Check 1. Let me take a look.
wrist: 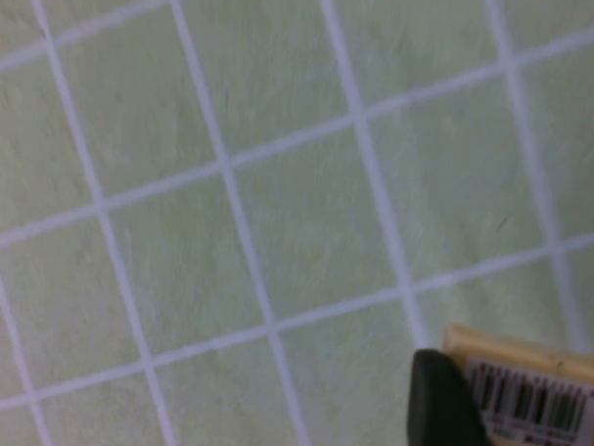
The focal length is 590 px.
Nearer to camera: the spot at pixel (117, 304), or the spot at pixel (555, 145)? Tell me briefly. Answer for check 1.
The spot at pixel (555, 145) is nearer the lens.
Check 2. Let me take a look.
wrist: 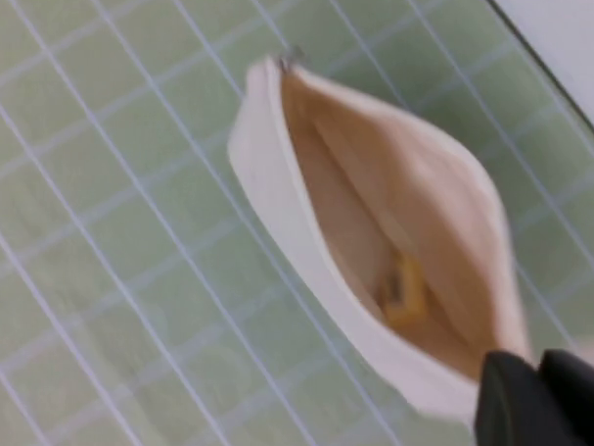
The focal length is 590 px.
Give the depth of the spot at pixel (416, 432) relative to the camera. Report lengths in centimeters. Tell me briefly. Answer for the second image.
Maybe 32.8 cm.
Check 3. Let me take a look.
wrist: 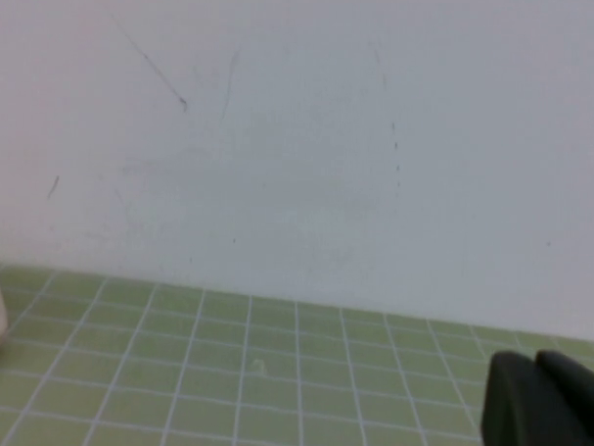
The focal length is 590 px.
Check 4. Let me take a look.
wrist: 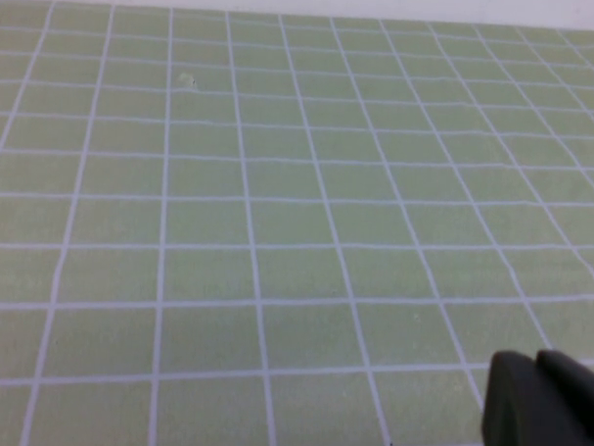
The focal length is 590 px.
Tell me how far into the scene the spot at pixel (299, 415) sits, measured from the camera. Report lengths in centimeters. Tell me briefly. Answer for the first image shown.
17.4 cm from the camera.
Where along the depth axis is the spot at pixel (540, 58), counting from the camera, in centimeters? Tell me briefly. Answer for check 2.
Estimated at 35.7 cm.
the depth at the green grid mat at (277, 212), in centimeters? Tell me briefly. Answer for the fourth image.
About 30.8 cm.
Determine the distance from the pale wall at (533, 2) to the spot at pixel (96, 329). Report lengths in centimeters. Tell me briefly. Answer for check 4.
I get 43.1 cm.
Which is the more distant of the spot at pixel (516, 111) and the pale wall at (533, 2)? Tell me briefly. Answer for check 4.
Looks like the pale wall at (533, 2).
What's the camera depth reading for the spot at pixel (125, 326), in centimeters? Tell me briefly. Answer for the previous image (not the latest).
Looks like 44.7 cm.
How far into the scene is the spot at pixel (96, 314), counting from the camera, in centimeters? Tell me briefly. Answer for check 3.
The camera is 45.3 cm from the spot at pixel (96, 314).
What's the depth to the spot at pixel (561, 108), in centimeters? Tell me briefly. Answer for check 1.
Its depth is about 15.5 cm.
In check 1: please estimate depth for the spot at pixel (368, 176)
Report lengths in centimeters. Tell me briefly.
That's 16.4 cm.
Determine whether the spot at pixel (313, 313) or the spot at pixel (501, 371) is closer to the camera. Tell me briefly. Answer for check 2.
The spot at pixel (501, 371) is closer.
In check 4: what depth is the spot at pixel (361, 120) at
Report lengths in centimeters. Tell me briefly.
The camera is 37.7 cm from the spot at pixel (361, 120).
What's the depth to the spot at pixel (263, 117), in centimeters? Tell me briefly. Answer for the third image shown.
Looks like 45.7 cm.
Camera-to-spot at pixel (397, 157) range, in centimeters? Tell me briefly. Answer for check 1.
Estimated at 16.2 cm.
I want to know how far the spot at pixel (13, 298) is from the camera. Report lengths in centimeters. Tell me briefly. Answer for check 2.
It's about 32.1 cm away.
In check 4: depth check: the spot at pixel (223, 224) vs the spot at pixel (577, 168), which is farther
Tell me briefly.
The spot at pixel (577, 168) is farther.
